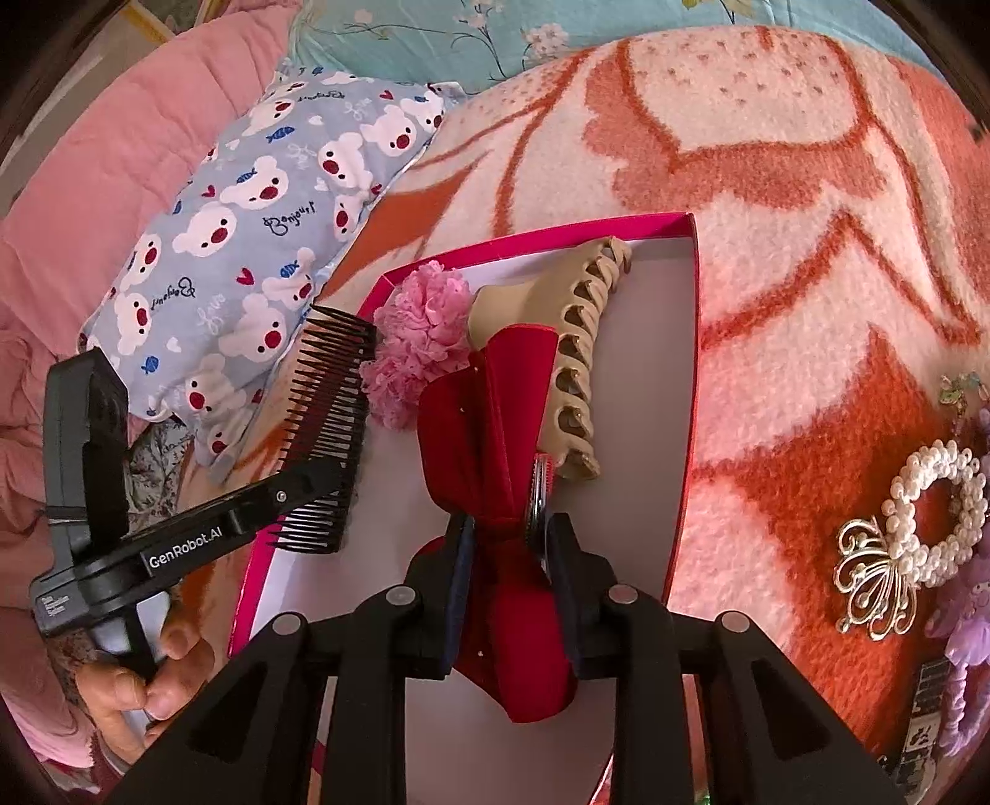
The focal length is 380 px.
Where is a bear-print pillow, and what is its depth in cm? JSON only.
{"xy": [211, 297], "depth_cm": 27.6}
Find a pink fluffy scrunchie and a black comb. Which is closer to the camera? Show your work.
Pink fluffy scrunchie: at (421, 325), depth ≈ 18.2 cm
Black comb: at (325, 423), depth ≈ 21.0 cm
Depths: 18.2 < 21.0
Closer to the camera: pink fluffy scrunchie
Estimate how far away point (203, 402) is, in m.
0.301
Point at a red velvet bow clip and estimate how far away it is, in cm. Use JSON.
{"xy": [479, 415], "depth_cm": 13.1}
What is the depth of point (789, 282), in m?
0.131
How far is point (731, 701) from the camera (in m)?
0.045
